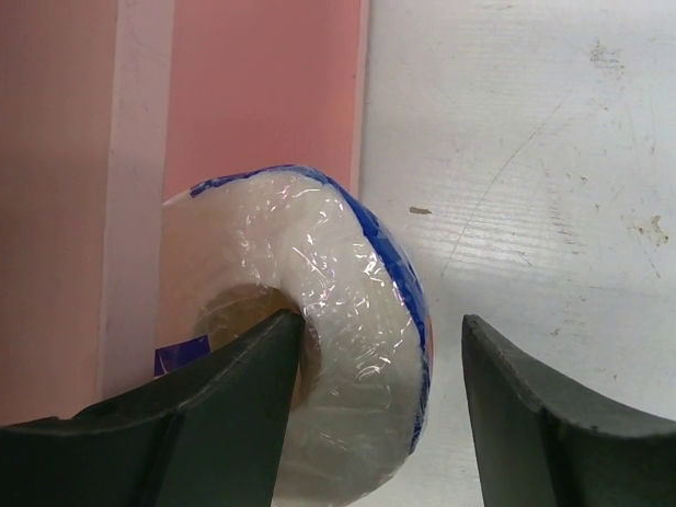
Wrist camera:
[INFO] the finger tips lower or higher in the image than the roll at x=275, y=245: lower
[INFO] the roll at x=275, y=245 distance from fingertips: 3.9 centimetres
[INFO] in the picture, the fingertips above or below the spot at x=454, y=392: above
